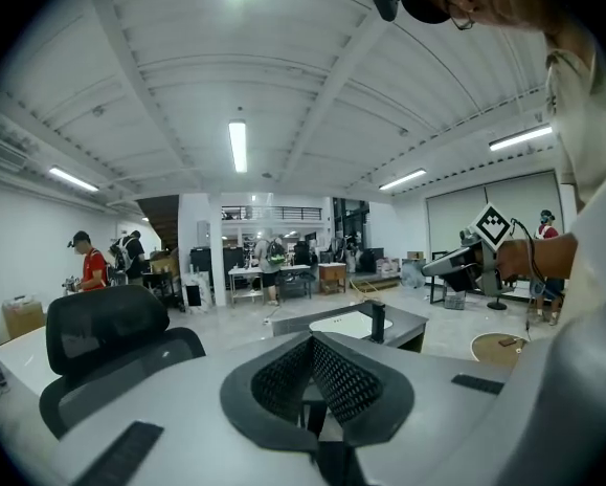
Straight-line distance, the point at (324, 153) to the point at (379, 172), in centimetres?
About 145.3 cm, straight-line.
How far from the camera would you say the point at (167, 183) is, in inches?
About 116.0 in from the camera.
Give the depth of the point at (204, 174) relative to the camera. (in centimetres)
Roughly 305.9 cm from the viewpoint.
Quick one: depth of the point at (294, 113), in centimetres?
Depth: 173.4 cm.
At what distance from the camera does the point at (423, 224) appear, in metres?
About 4.056 m.
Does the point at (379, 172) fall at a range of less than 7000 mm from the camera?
Yep.
